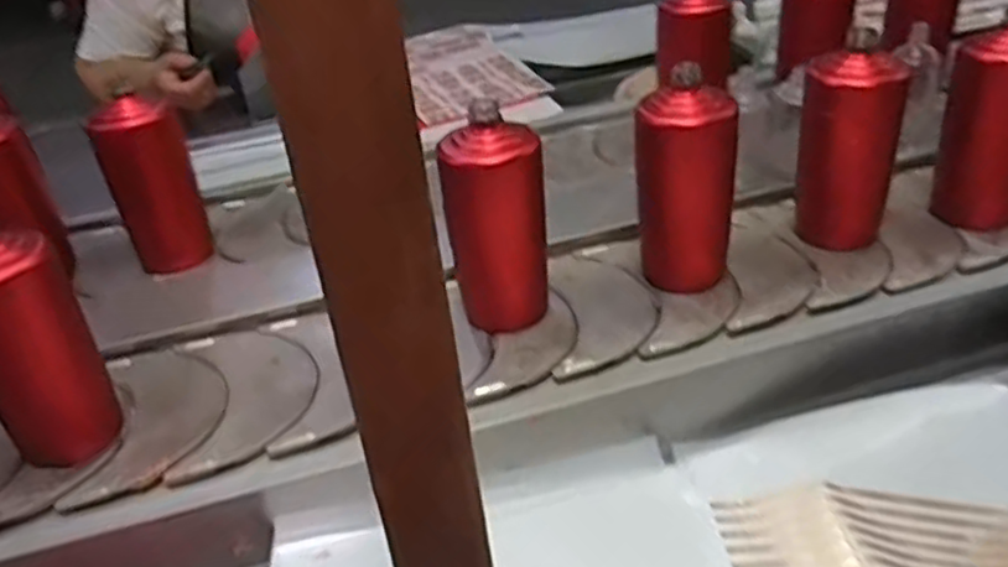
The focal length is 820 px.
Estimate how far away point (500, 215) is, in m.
0.650
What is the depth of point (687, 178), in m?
0.671
